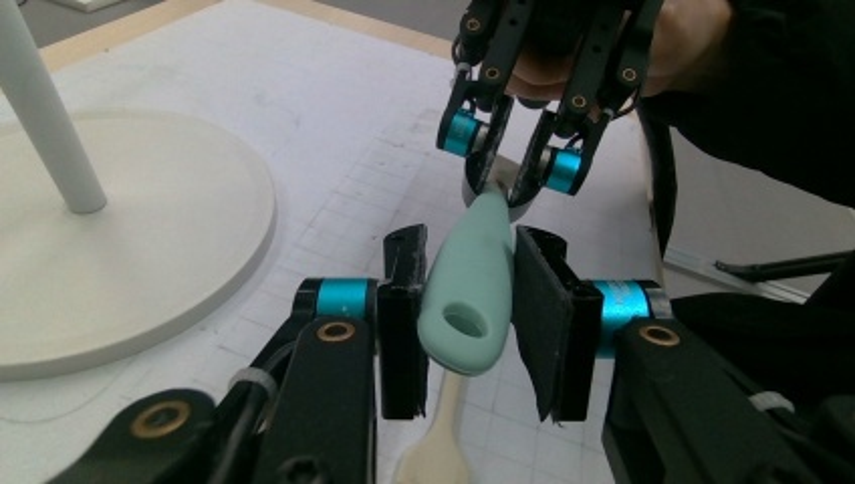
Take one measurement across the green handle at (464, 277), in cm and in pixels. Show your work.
Actual size: about 1.7 cm
Endpoints: (429, 271), (510, 286)
Apparent size = sqrt((510 - 429)^2 + (286 - 271)^2) = 82 px
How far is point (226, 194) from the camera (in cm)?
28.2
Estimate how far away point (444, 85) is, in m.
0.46
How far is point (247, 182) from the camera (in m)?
0.29
